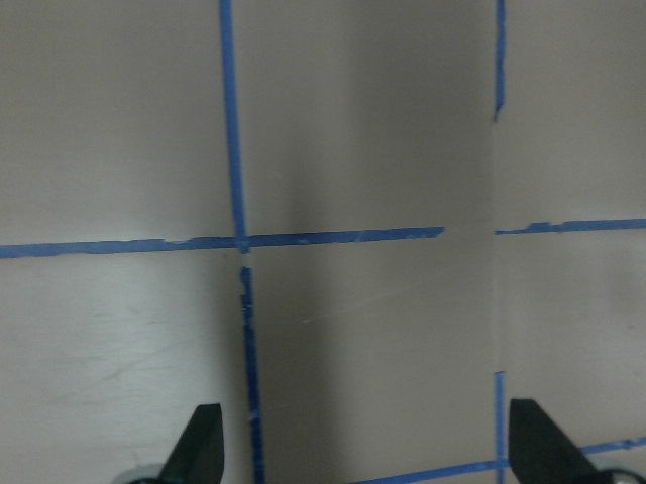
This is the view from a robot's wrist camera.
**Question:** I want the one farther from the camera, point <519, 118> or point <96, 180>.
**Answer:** Point <519, 118> is the farther one.

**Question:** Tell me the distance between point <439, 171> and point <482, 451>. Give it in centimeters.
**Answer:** roughly 28.4 cm

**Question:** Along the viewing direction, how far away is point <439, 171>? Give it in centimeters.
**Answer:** Point <439, 171> sits about 43.0 cm away.

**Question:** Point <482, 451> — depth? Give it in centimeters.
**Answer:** Roughly 47.2 cm.

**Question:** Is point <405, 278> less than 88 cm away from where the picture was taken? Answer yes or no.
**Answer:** Yes

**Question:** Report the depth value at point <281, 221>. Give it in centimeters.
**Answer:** Roughly 40.6 cm.

